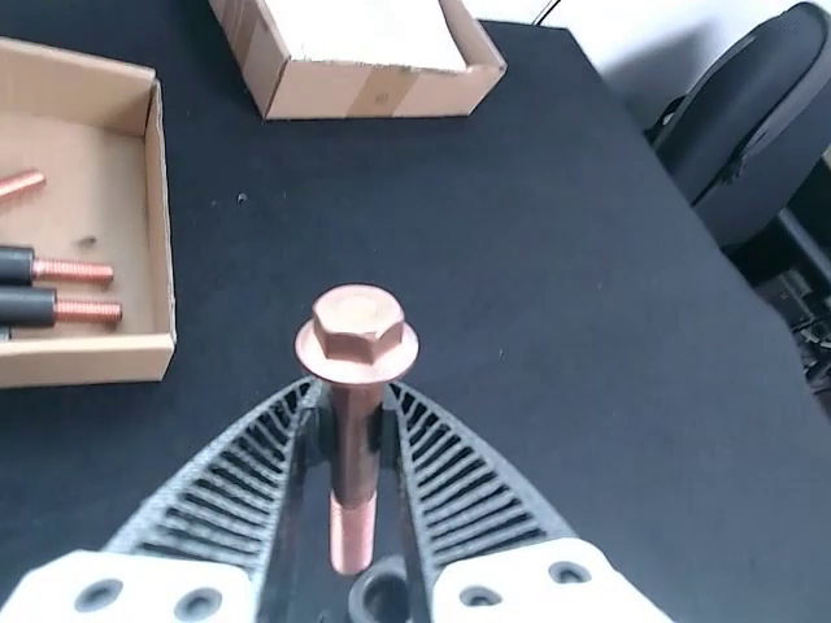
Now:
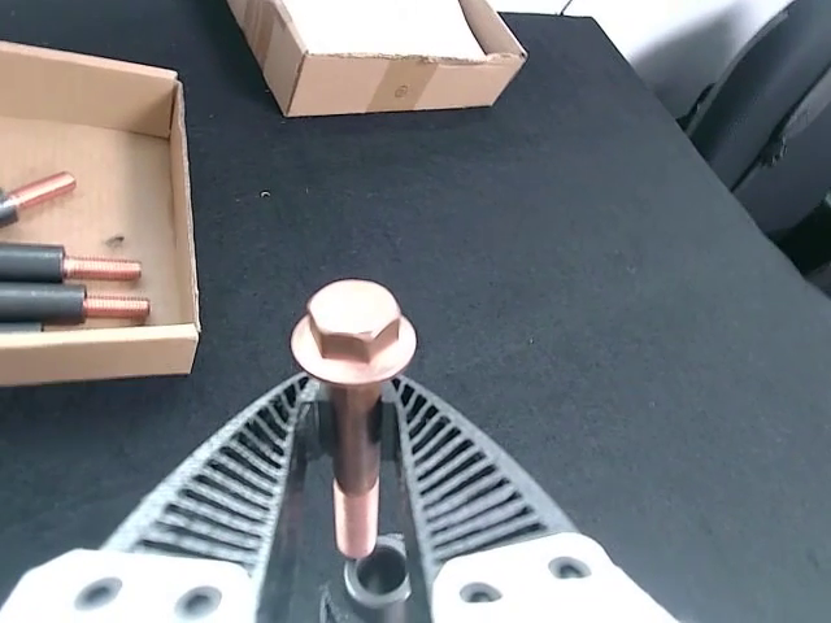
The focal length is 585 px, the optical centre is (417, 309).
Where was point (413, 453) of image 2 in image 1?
on the gripper
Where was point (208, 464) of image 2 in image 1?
on the gripper
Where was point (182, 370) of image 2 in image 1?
[154, 377]
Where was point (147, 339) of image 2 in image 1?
[122, 348]
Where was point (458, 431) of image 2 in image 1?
on the gripper
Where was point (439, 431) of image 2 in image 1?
on the gripper
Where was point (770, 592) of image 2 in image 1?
out of view
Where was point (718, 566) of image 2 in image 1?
out of view
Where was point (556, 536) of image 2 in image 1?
on the gripper
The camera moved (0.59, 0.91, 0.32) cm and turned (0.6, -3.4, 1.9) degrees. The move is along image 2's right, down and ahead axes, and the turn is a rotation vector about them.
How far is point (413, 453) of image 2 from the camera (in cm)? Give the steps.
Match in image 1: it moves with the camera, so can't triangulate
Estimated depth ≈ 10.4 cm
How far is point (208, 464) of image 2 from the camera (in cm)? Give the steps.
Match in image 1: it moves with the camera, so can't triangulate
Estimated depth ≈ 9.6 cm
